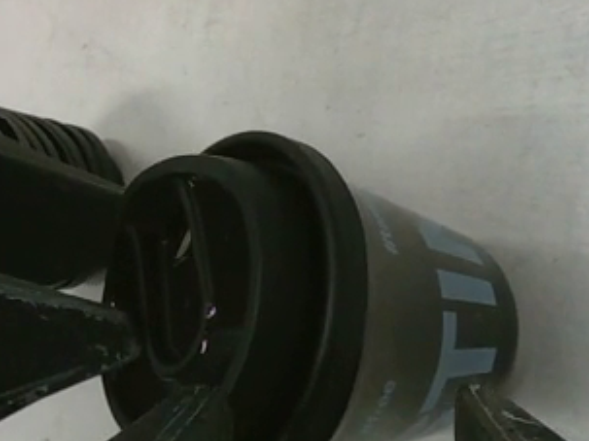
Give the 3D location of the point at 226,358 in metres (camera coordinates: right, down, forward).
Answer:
(-0.015, 0.030, 0.166)

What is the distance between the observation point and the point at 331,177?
172 mm

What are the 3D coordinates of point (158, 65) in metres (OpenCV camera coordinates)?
(-0.070, -0.080, 0.411)

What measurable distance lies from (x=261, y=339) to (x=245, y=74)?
0.729 feet

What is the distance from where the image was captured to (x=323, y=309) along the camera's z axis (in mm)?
155

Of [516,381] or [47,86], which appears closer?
[516,381]

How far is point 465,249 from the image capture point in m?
0.215

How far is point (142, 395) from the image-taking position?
0.189 meters

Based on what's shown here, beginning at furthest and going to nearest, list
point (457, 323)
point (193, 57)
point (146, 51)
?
point (146, 51) > point (193, 57) > point (457, 323)

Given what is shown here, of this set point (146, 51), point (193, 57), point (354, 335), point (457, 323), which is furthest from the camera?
point (146, 51)

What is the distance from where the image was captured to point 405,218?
191 millimetres

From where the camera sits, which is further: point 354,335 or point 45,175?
point 45,175

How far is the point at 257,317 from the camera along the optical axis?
15.1cm

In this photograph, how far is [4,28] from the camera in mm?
570

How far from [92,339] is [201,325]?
1.04 inches

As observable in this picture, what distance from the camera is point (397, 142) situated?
0.282 meters

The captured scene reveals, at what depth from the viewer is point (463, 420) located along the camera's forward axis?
14.2cm

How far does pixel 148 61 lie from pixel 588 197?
266 mm

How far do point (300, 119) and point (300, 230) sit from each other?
0.164 m

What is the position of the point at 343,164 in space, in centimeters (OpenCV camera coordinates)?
(1.9, -2.2, 30.0)

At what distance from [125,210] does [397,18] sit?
0.483 feet

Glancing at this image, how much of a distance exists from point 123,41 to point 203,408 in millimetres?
346

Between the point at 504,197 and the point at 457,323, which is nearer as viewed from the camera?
the point at 457,323
